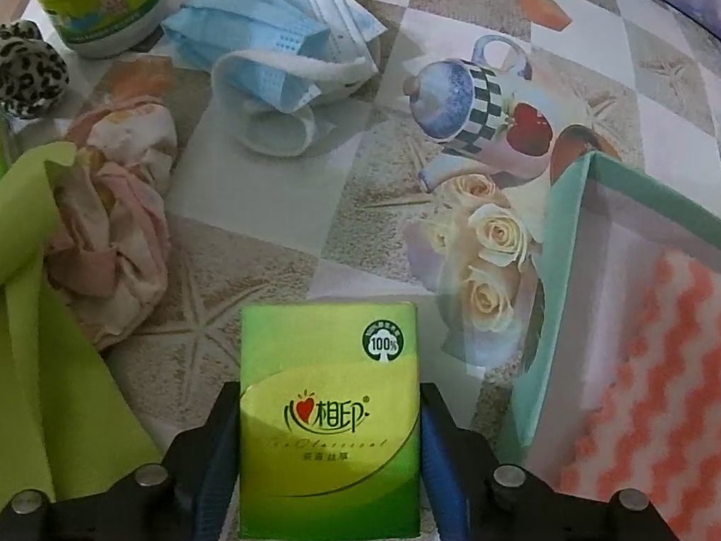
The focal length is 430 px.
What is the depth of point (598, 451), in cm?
10.8
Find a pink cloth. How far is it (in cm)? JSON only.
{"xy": [106, 254], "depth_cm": 12.0}
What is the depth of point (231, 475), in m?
0.095
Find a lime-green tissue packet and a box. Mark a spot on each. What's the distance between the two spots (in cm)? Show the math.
Lime-green tissue packet: pixel (330, 375), depth ≈ 10.6 cm
Box: pixel (608, 223), depth ≈ 13.8 cm
Difference in the image plane ≈ 11.5 cm
Depth difference = 13.8 − 10.6 = 3.2 cm
Distance = √(difference in the image plane² + depth difference²) = √(11.5² + 3.2²) = 11.9 cm
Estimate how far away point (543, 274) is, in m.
0.126
